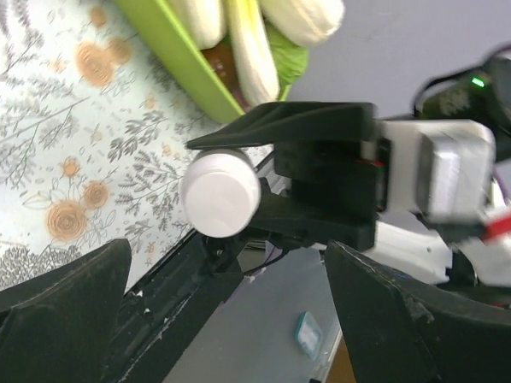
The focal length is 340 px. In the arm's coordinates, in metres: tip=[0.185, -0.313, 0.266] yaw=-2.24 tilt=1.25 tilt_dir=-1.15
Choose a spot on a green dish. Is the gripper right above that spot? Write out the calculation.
Green dish: at (153, 17)
Going straight down, the gripper lands at: (4, 248)
Error right in the picture: about 0.096 m
Error up in the picture: about 0.247 m
Picture right, in the arm's axes = (cos(yaw), sin(yaw)) = (cos(-2.24), sin(-2.24)) = (-0.620, -0.784)
Picture up, in the arm's axes = (-sin(yaw), cos(yaw)) = (0.784, -0.620)
Move = error right * picture right + error up * picture up = 0.096 * (-0.620, -0.784) + 0.247 * (0.784, -0.620) = (0.134, -0.228) m
Target = tip + move = (0.185, -0.313) + (0.134, -0.228) = (0.319, -0.541) m
Distance to move = sqrt(0.134^2 + (-0.228)^2) = 0.264 m
Lined up (within 0.02 m)? 0.264 >= 0.02, so no
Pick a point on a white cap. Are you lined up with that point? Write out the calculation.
White cap: at (219, 184)
Going straight down, the gripper lands at: (4, 248)
Error right in the picture: about 0.023 m
Error up in the picture: about 0.035 m
Picture right, in the arm's axes = (cos(yaw), sin(yaw)) = (cos(-2.24), sin(-2.24)) = (-0.620, -0.784)
Picture up, in the arm's axes = (-sin(yaw), cos(yaw)) = (0.784, -0.620)
Move = error right * picture right + error up * picture up = 0.023 * (-0.620, -0.784) + 0.035 * (0.784, -0.620) = (0.013, -0.040) m
Target = tip + move = (0.185, -0.313) + (0.013, -0.040) = (0.198, -0.353) m
Distance to move = sqrt(0.013^2 + (-0.040)^2) = 0.042 m
Lined up (within 0.02 m)? 0.042 >= 0.02, so no
